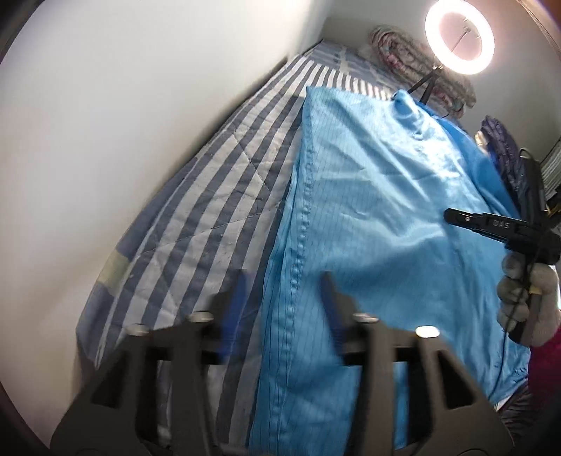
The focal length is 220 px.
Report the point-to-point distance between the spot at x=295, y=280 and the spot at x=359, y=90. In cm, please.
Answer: 49.5 centimetres
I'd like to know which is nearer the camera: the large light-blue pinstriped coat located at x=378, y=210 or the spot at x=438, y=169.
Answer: the large light-blue pinstriped coat located at x=378, y=210
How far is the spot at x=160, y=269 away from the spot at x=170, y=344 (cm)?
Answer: 8.9 centimetres
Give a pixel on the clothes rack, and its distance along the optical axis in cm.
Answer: I can't spot any clothes rack.
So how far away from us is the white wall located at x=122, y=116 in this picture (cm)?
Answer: 11.1 centimetres
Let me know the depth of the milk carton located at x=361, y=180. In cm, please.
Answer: I can't find the milk carton in this picture.
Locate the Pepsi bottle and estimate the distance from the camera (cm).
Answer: I don't see the Pepsi bottle anywhere in the frame.
